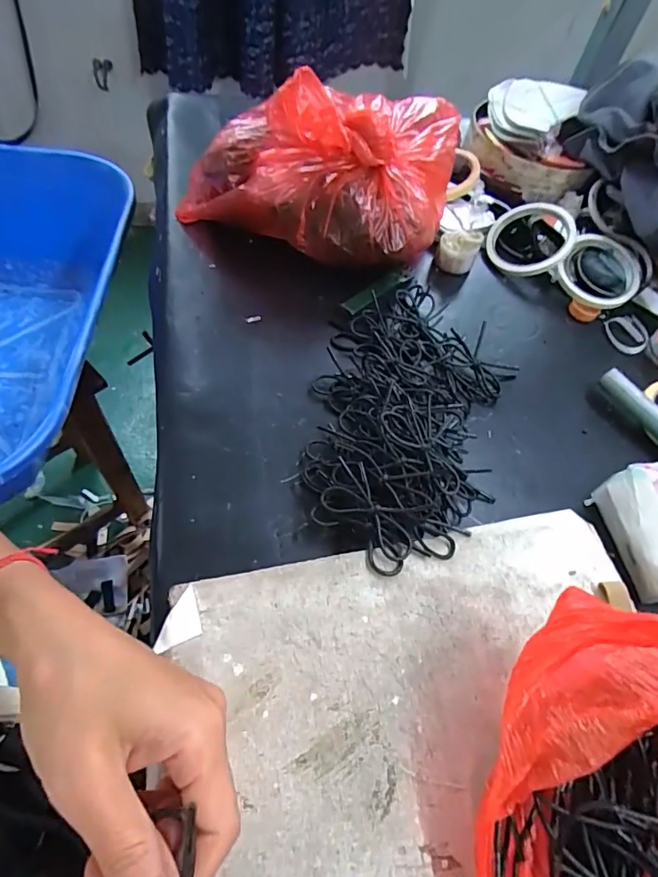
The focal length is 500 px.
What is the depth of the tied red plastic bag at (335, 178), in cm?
51.1
